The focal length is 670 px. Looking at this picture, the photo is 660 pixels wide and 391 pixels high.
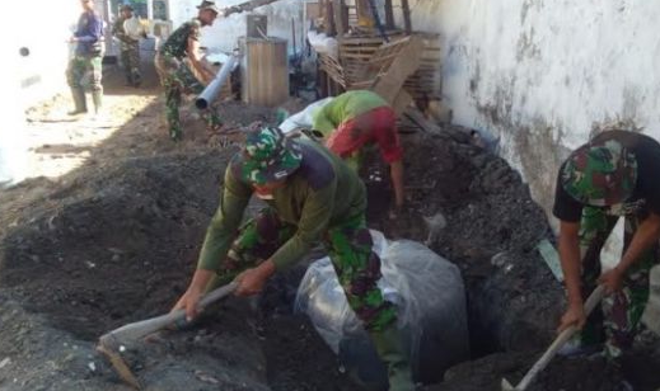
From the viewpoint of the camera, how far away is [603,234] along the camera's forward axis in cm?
322

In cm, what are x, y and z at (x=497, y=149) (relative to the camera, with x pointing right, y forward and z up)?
(142, 568, 39)

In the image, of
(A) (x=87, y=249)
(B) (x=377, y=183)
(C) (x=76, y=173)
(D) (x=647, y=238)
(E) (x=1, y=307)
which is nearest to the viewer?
(D) (x=647, y=238)

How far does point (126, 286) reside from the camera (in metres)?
3.81

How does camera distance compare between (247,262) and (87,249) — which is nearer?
(247,262)

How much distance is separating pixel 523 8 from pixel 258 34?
324 inches

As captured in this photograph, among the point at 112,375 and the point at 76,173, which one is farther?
the point at 76,173

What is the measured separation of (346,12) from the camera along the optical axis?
9.40 m

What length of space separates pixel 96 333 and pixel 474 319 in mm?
2301

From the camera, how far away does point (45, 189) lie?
6.17 meters

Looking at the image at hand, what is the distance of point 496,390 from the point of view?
9.86 feet

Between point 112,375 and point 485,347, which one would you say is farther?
point 485,347

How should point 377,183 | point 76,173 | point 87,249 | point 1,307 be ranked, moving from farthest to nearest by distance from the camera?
point 76,173 > point 377,183 > point 87,249 > point 1,307

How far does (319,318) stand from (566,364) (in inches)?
53.6

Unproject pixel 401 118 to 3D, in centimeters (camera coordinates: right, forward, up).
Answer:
(68, 644, 74)

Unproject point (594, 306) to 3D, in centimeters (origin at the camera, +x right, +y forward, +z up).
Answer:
(121, 306, -51)

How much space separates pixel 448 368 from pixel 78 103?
8.21 m

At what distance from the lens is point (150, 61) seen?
14616 millimetres

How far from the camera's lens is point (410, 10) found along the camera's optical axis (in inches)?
348

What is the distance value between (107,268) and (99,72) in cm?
681

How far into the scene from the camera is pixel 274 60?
10217 millimetres

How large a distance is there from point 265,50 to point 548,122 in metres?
6.26

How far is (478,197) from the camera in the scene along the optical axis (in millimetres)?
5263
